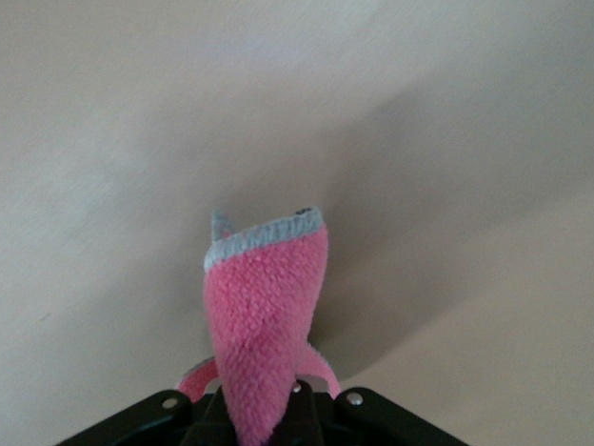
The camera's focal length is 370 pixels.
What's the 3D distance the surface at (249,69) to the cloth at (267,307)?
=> 112 mm
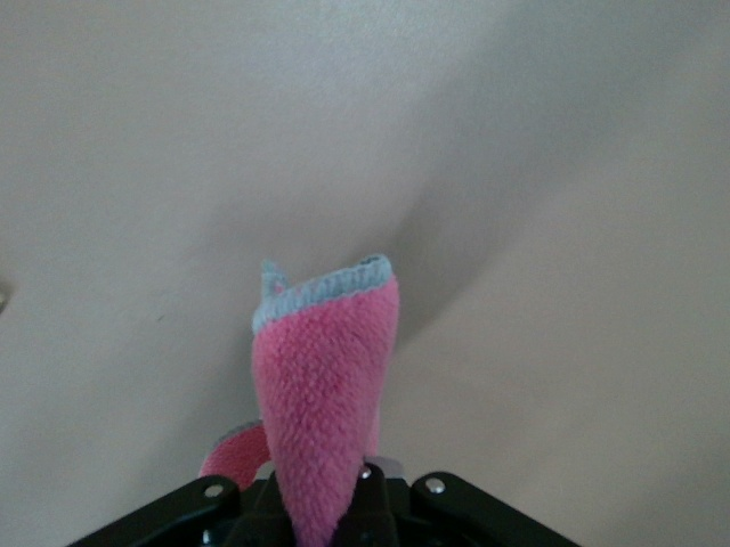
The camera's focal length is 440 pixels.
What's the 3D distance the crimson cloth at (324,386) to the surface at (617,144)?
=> 239 mm
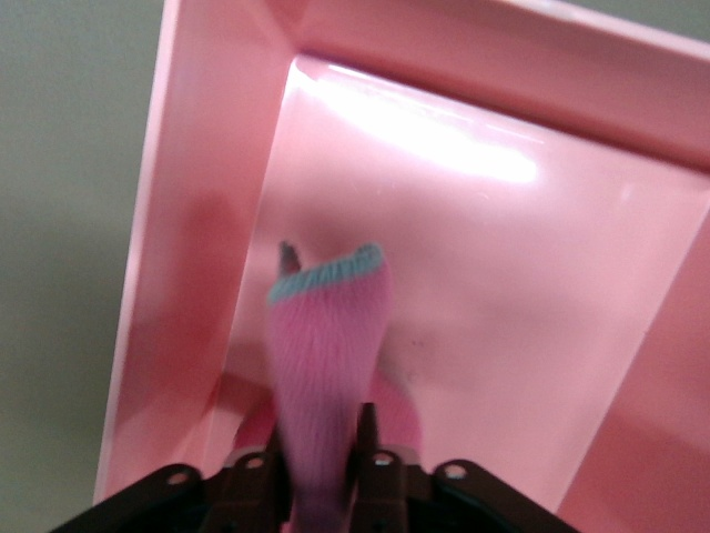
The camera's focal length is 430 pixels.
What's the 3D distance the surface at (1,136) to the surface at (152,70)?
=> 96 mm
